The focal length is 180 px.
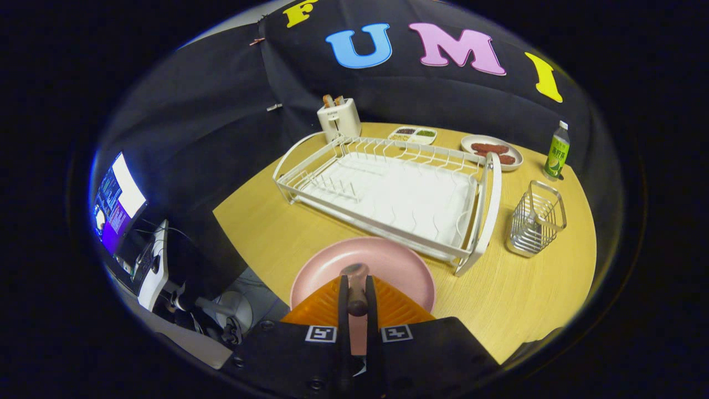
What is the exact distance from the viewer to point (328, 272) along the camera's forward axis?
0.245 m

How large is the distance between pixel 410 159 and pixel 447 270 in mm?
328

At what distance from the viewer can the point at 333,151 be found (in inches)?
21.53

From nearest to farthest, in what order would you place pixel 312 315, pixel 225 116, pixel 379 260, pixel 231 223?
pixel 312 315
pixel 379 260
pixel 231 223
pixel 225 116

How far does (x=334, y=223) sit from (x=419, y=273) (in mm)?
186

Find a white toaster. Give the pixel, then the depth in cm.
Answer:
(339, 117), 51.0 cm

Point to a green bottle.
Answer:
(556,151)

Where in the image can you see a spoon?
[354, 272]

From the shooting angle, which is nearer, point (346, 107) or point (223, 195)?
point (346, 107)

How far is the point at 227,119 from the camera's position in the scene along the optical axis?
0.657 meters

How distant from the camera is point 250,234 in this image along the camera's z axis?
0.359 meters

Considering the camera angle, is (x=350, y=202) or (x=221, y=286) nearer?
(x=350, y=202)

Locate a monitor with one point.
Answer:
(117, 202)

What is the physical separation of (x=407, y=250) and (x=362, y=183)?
0.218 meters

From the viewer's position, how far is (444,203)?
310 mm

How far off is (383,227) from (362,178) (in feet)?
0.692

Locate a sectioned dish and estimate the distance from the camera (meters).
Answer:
(412,134), 0.565 meters

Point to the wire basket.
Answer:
[536, 219]

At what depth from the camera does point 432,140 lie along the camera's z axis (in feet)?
1.688

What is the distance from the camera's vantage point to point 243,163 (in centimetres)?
85.3

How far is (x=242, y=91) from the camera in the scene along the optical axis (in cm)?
61.9

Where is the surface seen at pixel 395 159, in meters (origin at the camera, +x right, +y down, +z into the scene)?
(0.089, -0.136, 0.440)

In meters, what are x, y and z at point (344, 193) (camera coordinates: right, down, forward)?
(-0.034, -0.032, 0.389)
